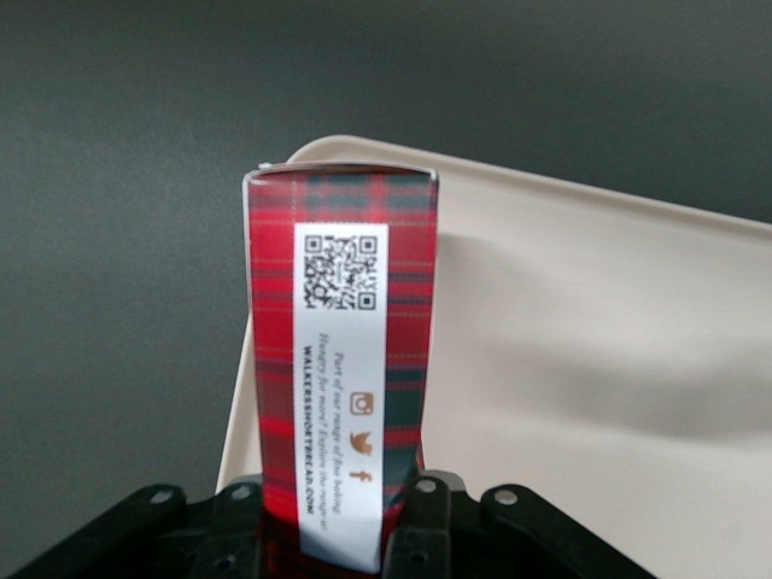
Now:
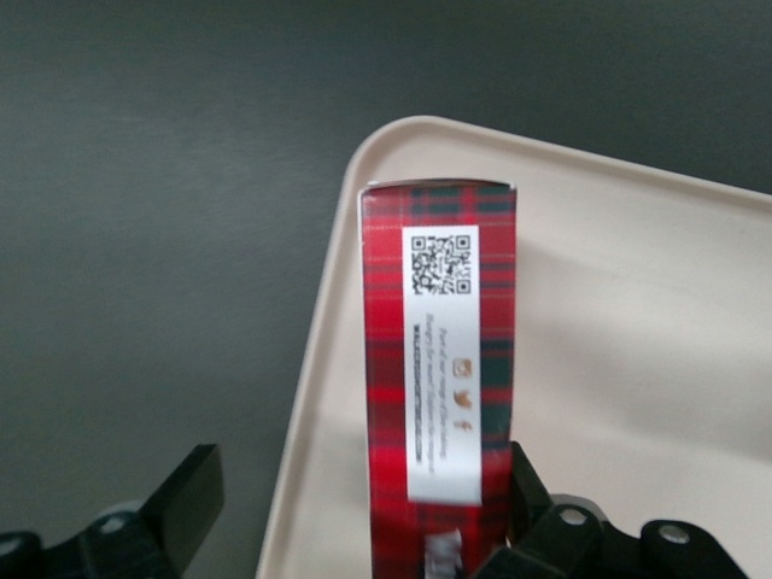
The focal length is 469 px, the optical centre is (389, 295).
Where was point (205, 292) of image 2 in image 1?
[147, 302]
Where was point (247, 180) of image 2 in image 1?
[184, 197]
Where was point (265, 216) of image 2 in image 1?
[202, 230]
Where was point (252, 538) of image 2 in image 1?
hidden
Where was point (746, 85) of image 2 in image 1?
[621, 104]
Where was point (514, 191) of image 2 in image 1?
moved
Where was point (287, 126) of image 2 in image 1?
[220, 147]
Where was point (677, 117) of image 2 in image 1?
[566, 132]
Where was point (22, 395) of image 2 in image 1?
out of view
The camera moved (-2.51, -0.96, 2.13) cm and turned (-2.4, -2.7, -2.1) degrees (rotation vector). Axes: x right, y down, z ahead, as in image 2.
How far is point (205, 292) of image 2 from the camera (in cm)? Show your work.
Same point in image 1: (147, 302)
Lens distortion: small
With the camera's turn undone = (147, 302) rotated by (2.4, 2.7, 2.1) degrees = (174, 274)
Disparity in x = 174 - 205 = -31 px
Pixels from centre = 174 - 389 = -215 px
Depth = (focal length * move right - pixels from centre * move ahead) / disparity = (469 * (-2.51) - (-215) * 2.13) / (-31) = (-1177.19 - (-457.95)) / (-31) = -719.24 / (-31) = 23.2 cm
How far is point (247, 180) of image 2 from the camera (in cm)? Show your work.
Same point in image 1: (184, 197)
Lens distortion: small
With the camera's turn undone = (184, 197) rotated by (2.4, 2.7, 2.1) degrees = (212, 171)
Disparity in x = 212 - 247 = -35 px
Pixels from centre = 212 - 389 = -177 px
Depth = (focal length * move right - pixels from centre * move ahead) / disparity = (469 * (-2.51) - (-177) * 2.13) / (-35) = (-1177.19 - (-377.01)) / (-35) = -800.18 / (-35) = 22.9 cm
